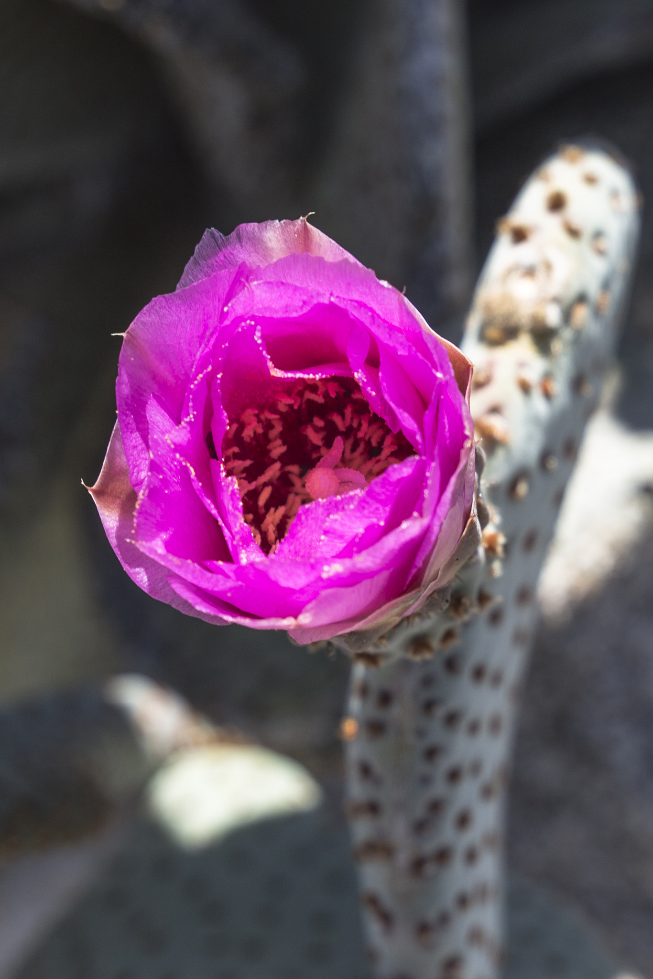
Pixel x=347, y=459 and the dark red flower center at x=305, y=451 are 0.006 m apart.
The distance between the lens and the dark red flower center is 0.165 m.
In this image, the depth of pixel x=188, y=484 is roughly 0.148 m.
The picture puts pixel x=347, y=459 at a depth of 0.162 m.
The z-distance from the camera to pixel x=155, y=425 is 0.148 m.
